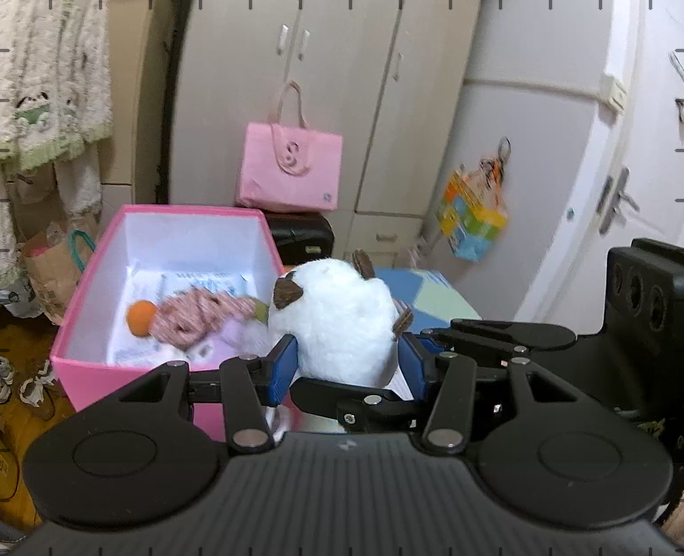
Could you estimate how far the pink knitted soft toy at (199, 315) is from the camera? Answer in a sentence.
I'd estimate 282 millimetres.
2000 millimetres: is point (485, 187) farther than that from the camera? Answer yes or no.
no
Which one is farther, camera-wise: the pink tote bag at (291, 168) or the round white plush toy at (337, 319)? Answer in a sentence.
It's the pink tote bag.
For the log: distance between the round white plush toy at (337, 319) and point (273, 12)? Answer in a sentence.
The distance is about 1066 millimetres.
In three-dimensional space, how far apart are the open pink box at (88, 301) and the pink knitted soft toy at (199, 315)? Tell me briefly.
roughly 114 millimetres
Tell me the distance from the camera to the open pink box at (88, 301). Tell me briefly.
Somewhere near 243 millimetres.
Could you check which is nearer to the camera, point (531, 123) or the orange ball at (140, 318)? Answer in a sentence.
The orange ball at (140, 318) is closer.
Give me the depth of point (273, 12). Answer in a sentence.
It's roughly 772 millimetres from the lens.
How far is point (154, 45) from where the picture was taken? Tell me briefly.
Roughly 824 millimetres.
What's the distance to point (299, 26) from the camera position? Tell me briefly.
Close to 824 millimetres.
